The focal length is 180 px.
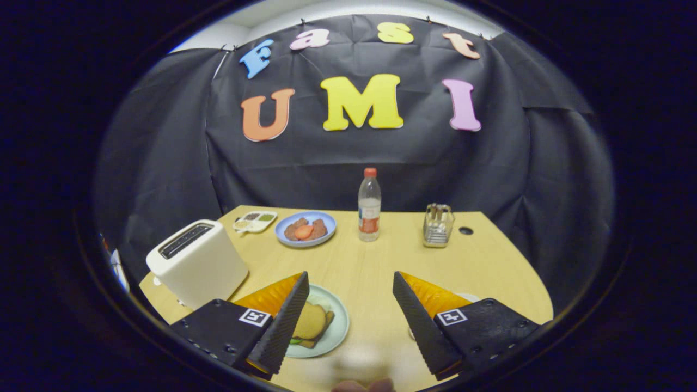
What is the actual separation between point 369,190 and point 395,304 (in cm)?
32.2

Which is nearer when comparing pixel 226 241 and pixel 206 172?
pixel 226 241

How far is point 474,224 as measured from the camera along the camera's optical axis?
1.800ft

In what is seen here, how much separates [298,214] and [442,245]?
52.1 cm

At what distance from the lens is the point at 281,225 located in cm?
58.9

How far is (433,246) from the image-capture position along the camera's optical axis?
0.452m

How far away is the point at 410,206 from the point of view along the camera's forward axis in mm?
825

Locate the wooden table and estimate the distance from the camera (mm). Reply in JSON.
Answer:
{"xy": [381, 261], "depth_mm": 421}

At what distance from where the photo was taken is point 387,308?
0.265 metres

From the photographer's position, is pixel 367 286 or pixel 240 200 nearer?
pixel 367 286

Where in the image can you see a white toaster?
(197, 262)

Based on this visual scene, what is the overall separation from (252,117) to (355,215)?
81.7 centimetres

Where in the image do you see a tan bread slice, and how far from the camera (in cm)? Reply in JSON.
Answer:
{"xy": [309, 321], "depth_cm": 20.9}

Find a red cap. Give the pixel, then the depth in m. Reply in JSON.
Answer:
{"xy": [370, 173], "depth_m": 0.452}

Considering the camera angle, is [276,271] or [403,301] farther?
[276,271]

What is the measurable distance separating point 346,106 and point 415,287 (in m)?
0.821

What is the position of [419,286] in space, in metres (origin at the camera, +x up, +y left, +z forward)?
(-0.076, -0.050, 0.110)

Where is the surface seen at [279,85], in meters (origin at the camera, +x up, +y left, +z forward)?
(0.695, 0.396, 0.677)

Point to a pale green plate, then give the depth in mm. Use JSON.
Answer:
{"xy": [336, 326], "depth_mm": 221}

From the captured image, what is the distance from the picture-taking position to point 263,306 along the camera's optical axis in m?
0.078

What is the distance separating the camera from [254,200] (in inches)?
35.55

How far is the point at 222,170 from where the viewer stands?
0.840 meters

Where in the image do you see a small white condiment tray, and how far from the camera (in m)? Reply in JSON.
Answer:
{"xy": [255, 221], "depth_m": 0.626}
